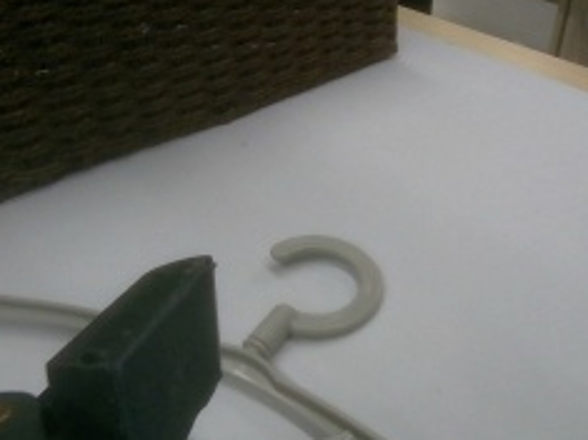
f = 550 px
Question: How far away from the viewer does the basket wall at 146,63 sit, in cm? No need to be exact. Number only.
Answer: 37

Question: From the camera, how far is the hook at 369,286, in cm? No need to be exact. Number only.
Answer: 26

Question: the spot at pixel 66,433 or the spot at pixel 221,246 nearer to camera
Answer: spot at pixel 66,433

